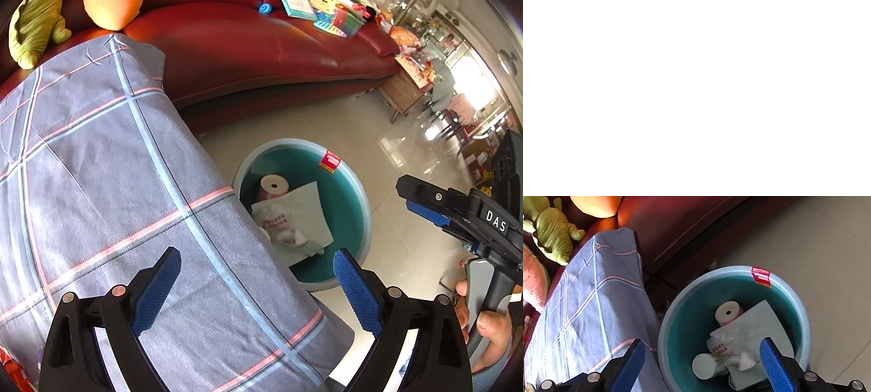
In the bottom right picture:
### What's the distance from my viewpoint to the flat pale sheet @ column 767, row 328?
A: 4 inches
B: 20 inches
C: 12 inches
D: 7 inches
C: 12 inches

### Is the breadth of the white can @ column 706, row 367 smaller than 1 inch?
A: No
B: Yes
A: No

### Estimate how far from the lens the crumpled plastic bag @ column 729, row 346 is.
A: 12 inches
B: 8 inches
A: 12 inches

